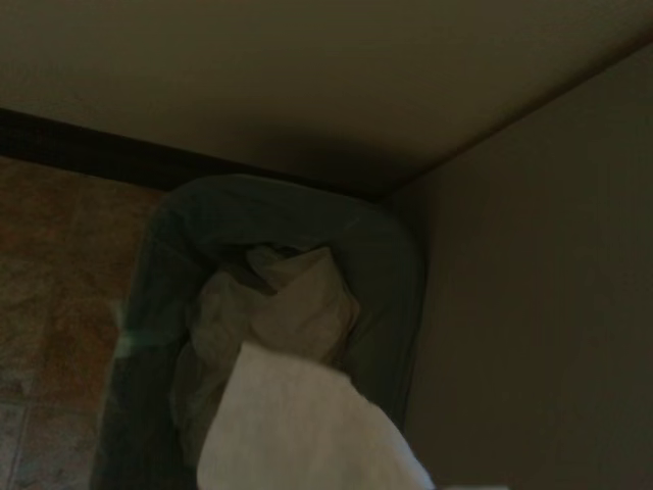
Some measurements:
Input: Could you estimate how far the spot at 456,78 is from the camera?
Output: 40.2cm
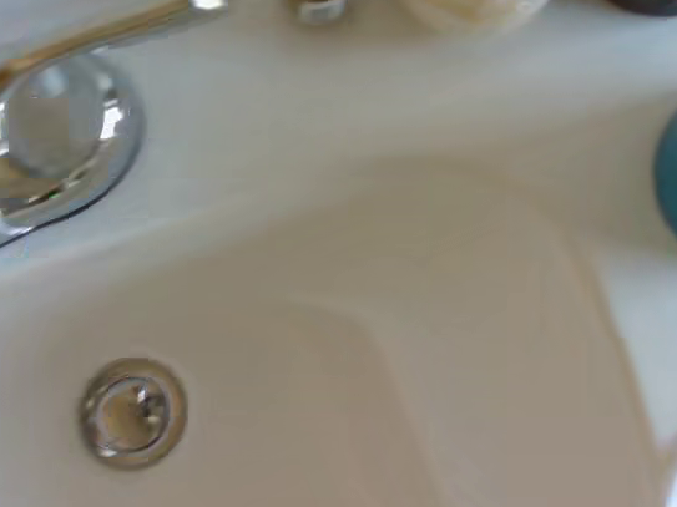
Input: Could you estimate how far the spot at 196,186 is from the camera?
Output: 29.8cm
